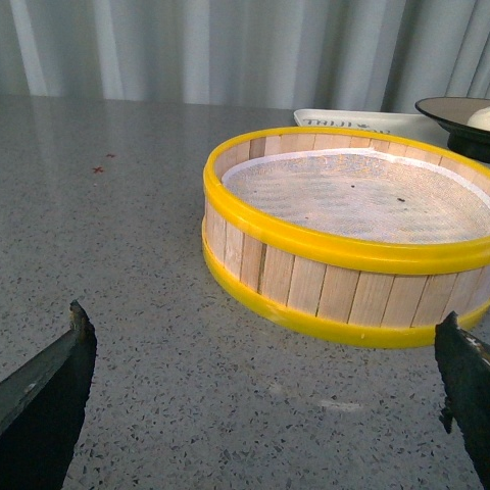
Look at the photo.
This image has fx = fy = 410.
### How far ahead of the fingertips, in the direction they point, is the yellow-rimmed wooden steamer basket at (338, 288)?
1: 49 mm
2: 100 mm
2: 100 mm

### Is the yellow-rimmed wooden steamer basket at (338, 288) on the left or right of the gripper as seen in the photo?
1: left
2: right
2: right

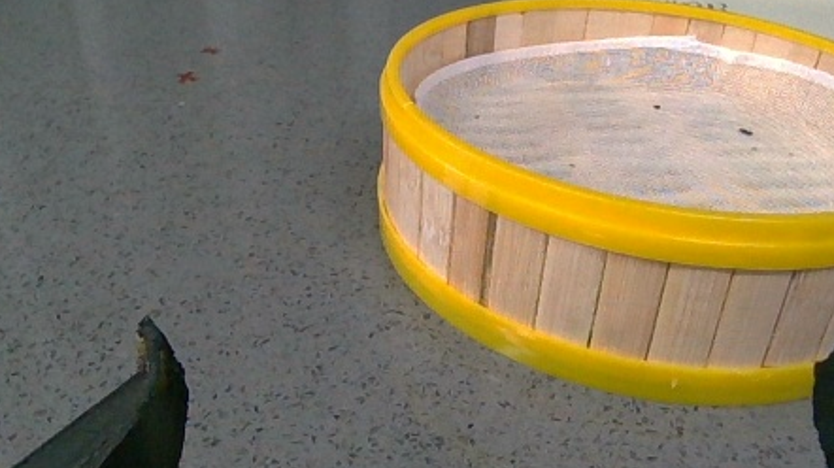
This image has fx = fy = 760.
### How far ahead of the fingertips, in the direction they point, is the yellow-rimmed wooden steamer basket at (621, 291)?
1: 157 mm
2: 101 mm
2: 101 mm

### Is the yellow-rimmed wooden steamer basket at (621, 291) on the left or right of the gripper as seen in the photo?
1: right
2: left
1: right

